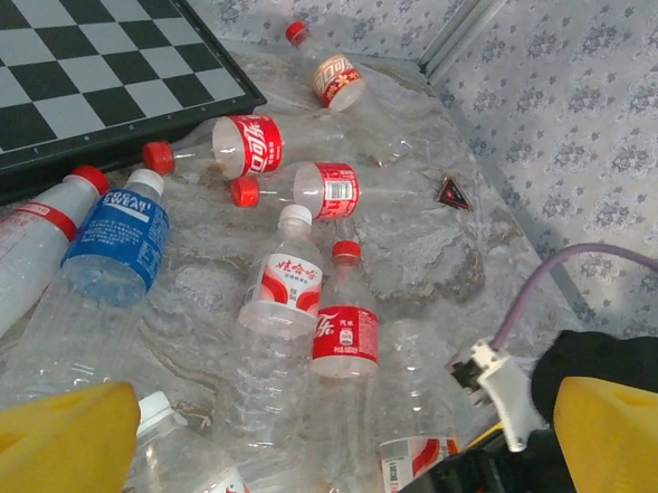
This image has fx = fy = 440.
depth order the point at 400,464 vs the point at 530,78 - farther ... point at 530,78
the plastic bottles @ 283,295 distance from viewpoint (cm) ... 36.0
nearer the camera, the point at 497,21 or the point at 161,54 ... point at 161,54
